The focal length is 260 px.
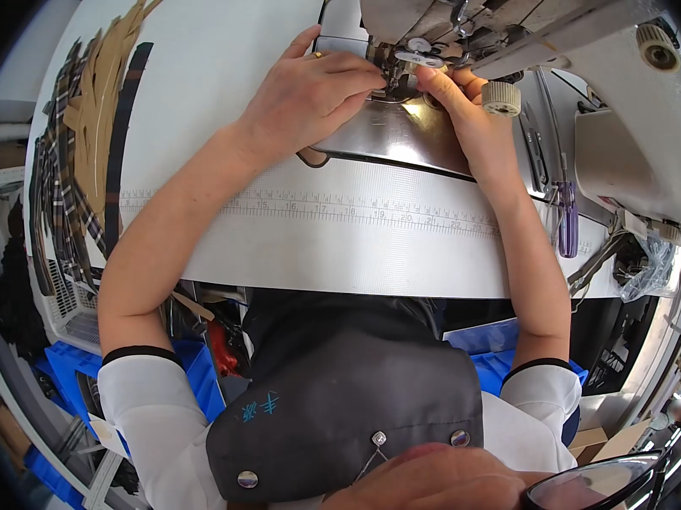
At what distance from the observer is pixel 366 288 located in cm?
24.3

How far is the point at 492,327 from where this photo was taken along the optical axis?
1.930 ft

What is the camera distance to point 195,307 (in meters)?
0.50

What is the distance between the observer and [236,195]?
0.21m

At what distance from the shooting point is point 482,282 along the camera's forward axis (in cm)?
25.1

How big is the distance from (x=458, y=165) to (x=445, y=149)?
0.02 m

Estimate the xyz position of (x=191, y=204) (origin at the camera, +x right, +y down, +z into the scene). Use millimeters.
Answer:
(-111, -38, 170)

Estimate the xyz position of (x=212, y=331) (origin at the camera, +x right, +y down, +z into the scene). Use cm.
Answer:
(-45.0, 26.3, 81.4)

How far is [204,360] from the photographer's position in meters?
0.51

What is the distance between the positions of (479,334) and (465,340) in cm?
4.3

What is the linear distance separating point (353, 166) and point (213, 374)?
1.919ft

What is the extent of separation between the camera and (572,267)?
0.26 metres

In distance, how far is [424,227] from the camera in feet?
0.76

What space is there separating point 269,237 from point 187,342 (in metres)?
0.45

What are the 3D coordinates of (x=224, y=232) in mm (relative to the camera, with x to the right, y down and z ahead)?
(-105, -21, 220)

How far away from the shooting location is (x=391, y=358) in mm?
191

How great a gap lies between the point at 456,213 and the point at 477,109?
10.7 cm
